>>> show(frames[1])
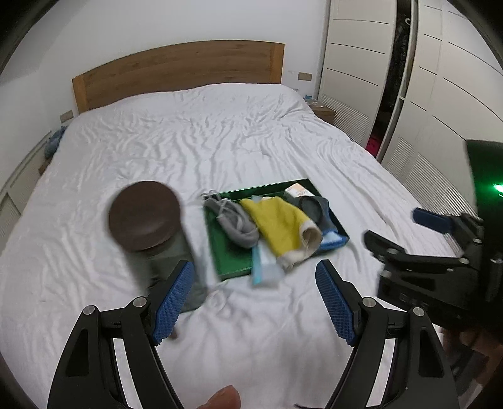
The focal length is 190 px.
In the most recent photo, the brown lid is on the left.
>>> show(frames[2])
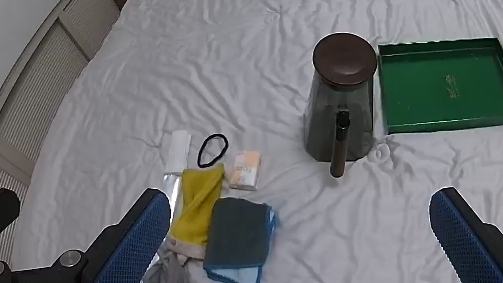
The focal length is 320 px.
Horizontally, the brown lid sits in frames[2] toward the right.
